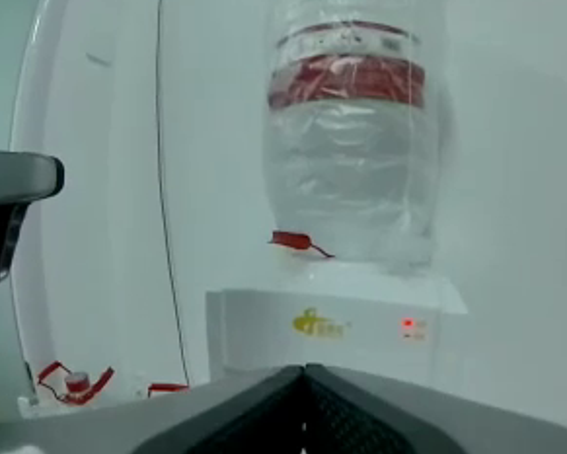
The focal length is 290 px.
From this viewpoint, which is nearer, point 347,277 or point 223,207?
point 347,277

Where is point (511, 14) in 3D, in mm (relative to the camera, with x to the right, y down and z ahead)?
(451, -427, 408)

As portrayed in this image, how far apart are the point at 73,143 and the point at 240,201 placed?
56.8 centimetres

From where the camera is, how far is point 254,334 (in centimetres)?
33.0

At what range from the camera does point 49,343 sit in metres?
0.69

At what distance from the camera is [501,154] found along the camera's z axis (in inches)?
17.58

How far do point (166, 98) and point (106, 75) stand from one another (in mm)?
304

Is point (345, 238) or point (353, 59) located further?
point (345, 238)

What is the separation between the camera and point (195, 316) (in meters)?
0.73

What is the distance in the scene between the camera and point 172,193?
0.75 metres

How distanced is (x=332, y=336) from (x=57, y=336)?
0.84 meters

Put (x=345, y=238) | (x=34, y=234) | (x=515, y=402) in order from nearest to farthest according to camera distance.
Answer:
(x=345, y=238)
(x=515, y=402)
(x=34, y=234)

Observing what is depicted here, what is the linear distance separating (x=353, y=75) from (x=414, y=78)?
3.20 inches

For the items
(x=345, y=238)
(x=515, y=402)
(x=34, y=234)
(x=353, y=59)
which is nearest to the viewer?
(x=353, y=59)

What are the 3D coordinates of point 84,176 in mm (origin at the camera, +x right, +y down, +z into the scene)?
(-602, -149, 797)

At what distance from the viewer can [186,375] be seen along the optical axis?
30.10 inches

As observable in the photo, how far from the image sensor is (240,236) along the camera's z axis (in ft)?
2.19

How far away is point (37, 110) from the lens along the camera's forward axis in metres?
0.65

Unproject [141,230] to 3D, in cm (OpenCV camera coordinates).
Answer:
(-40.7, 1.3, 80.2)

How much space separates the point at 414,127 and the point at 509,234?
314 mm

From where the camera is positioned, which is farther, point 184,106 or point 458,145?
point 184,106

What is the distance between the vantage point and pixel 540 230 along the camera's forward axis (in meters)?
0.42

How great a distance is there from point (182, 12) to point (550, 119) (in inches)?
37.65
